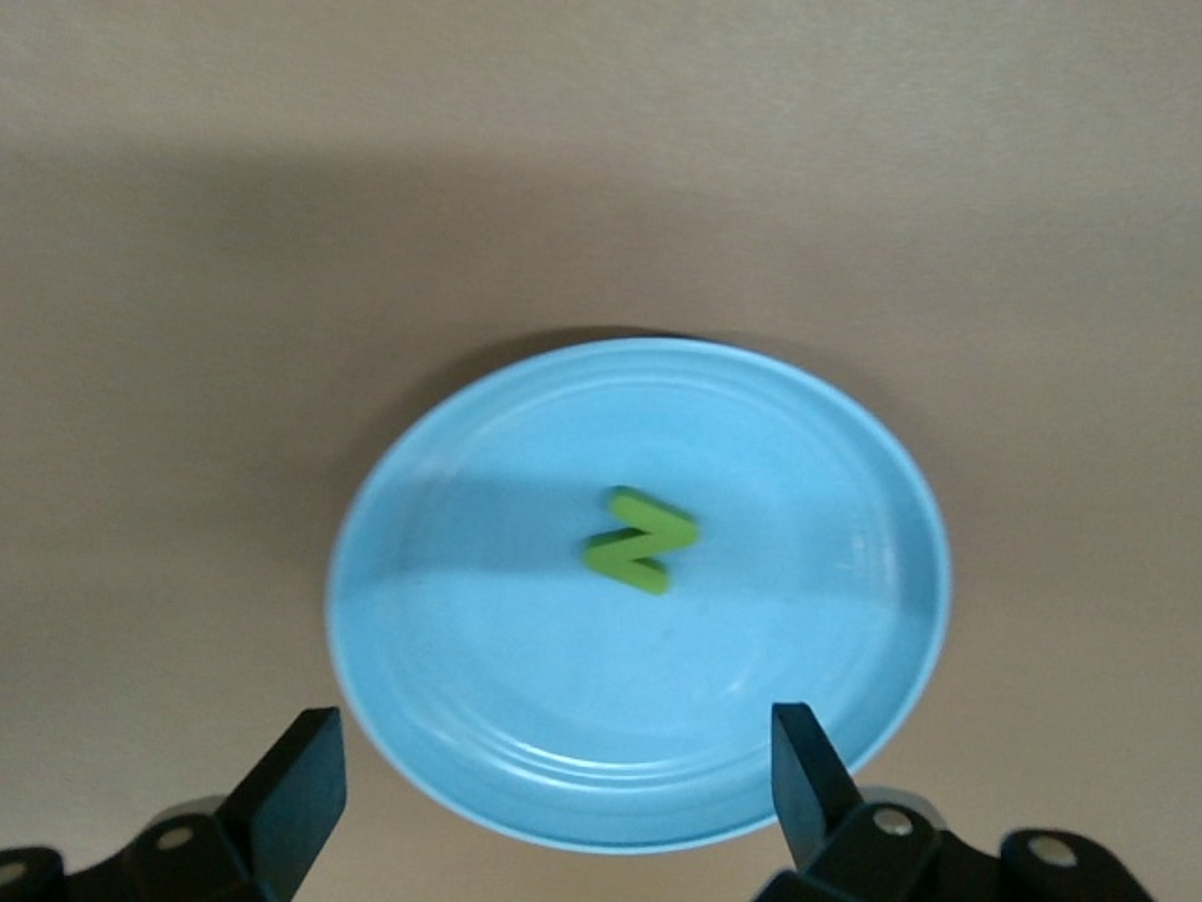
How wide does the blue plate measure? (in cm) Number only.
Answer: 19.4
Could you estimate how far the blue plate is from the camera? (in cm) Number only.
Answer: 25.8
